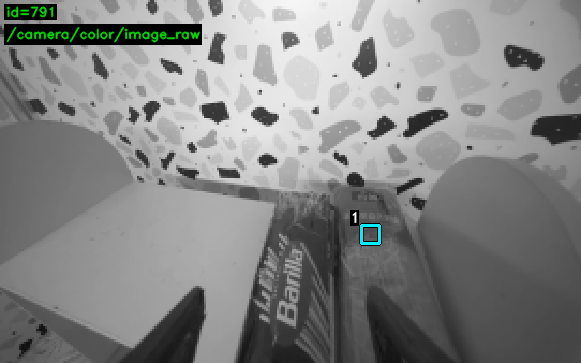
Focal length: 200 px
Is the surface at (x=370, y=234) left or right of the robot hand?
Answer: Right.
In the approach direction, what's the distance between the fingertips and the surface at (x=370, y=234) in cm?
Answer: Approximately 10.3 centimeters.
